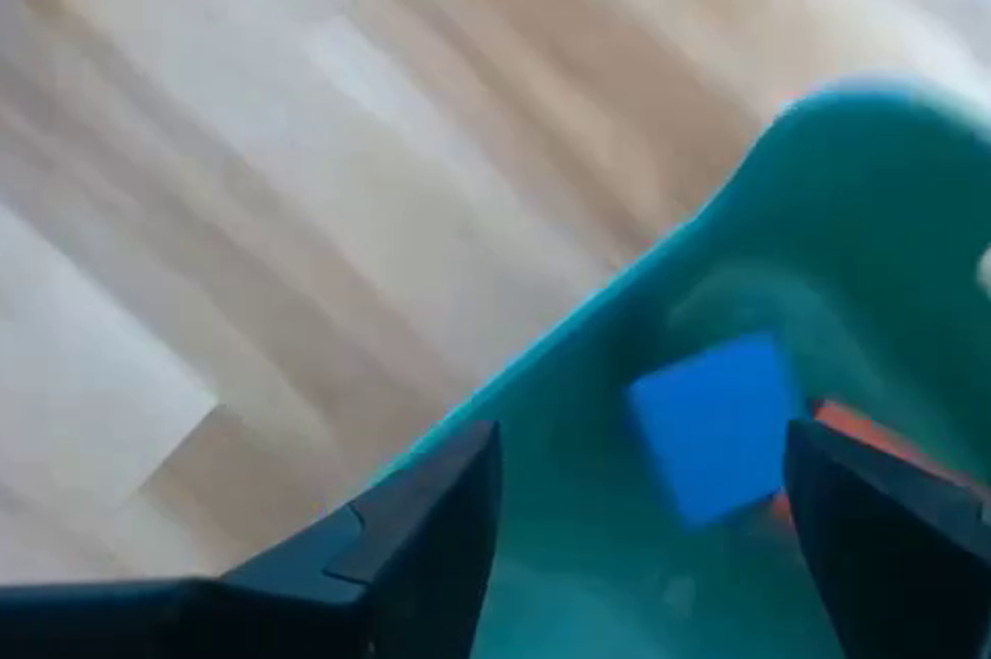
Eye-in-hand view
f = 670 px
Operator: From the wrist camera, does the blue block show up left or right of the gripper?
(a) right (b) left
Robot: a
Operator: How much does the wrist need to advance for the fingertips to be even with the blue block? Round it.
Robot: 3 cm.
